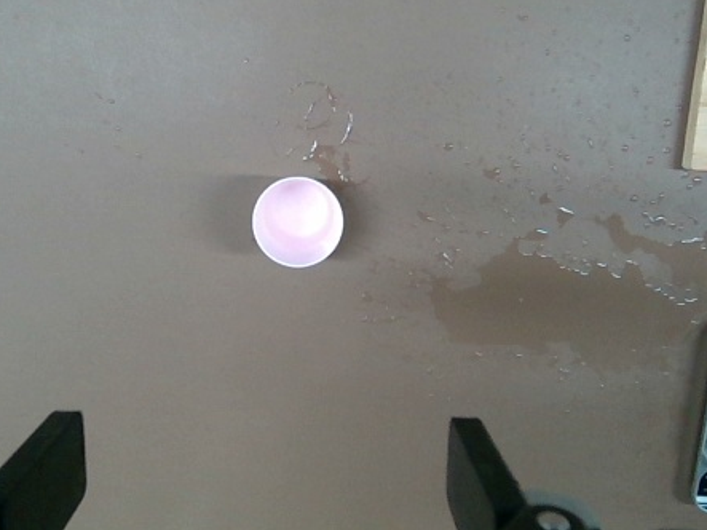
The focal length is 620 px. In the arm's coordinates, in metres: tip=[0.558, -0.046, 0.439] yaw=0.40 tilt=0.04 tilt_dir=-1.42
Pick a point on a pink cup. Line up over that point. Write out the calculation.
Pink cup: pixel (296, 217)
Where the gripper would land: (300, 227)
Offset right in the image ≈ -0.004 m
Offset up in the image ≈ 0.008 m
Image right, in the arm's axes = (cos(yaw), sin(yaw)) = (cos(0.40), sin(0.40)) = (0.921, 0.389)
Image up, in the arm's axes = (-sin(yaw), cos(yaw)) = (-0.389, 0.921)
Move = offset right * image right + offset up * image up = -0.004 * (0.921, 0.389) + 0.008 * (-0.389, 0.921) = (-0.007, 0.006) m
Target = tip + move = (0.558, -0.046) + (-0.007, 0.006) = (0.551, -0.040) m
Distance to move = sqrt((-0.007)^2 + 0.006^2) = 0.009 m
Already lined up (within 0.02 m)? 0.009 < 0.02, so yes
